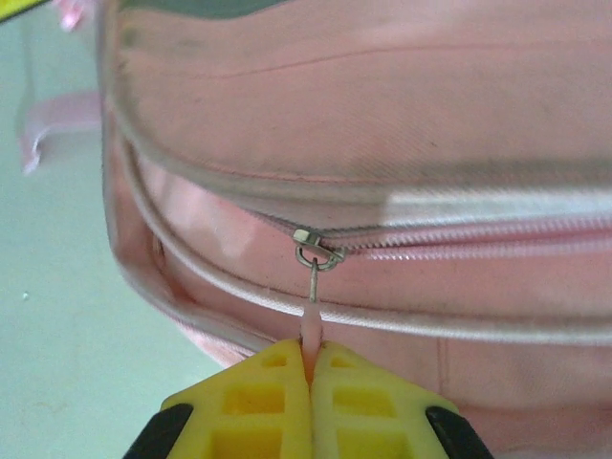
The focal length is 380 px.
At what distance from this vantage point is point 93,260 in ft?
0.76

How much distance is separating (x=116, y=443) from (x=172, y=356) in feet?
0.21

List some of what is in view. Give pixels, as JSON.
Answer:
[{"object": "small metal slider", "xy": [317, 251]}]

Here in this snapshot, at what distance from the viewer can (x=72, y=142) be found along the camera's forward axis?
24.2cm

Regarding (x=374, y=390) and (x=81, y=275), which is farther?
(x=81, y=275)

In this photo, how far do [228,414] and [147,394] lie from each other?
0.18m

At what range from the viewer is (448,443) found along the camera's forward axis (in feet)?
0.18

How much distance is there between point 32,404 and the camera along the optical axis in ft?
0.77

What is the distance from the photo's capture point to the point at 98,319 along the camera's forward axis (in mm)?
228

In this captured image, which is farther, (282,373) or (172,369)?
(172,369)

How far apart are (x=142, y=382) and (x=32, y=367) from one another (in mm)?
81

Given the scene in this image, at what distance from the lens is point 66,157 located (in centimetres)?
24.2

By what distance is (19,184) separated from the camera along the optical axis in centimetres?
24.9

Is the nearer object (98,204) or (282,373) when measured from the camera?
(282,373)

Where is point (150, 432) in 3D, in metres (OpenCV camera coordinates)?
(-0.023, 0.031, 0.056)

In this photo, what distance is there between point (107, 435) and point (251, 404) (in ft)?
0.67

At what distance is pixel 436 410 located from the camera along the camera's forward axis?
6.2 centimetres

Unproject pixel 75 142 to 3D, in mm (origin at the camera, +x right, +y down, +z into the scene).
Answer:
(-148, -55, 241)
